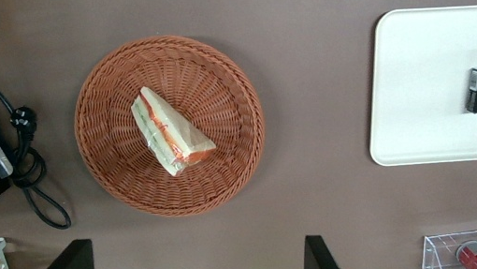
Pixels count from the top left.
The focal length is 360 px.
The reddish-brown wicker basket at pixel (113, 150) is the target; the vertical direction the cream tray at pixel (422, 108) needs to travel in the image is down.
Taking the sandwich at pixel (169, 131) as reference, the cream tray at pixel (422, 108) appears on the right side in the photo.
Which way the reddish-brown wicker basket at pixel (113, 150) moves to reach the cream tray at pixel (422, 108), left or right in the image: right.
